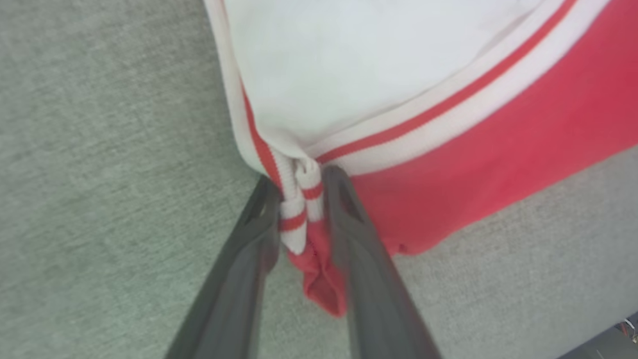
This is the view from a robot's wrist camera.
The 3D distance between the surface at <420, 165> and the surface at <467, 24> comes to 4 cm.
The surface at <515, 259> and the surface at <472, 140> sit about 6 cm from each other.
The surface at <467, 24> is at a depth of 9 cm.
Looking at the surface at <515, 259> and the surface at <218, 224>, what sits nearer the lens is the surface at <218, 224>.
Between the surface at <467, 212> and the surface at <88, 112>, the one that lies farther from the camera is the surface at <467, 212>.
